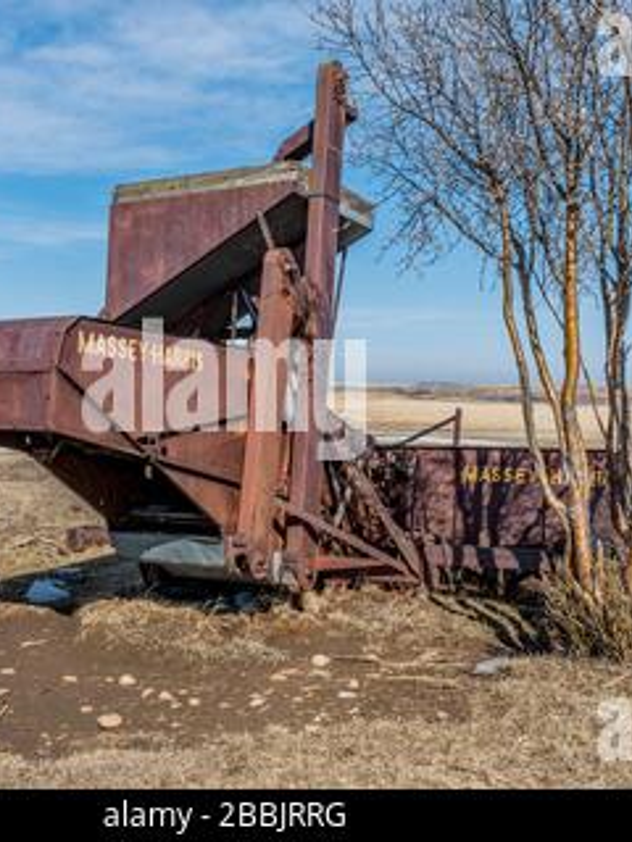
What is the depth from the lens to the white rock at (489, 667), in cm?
596.1
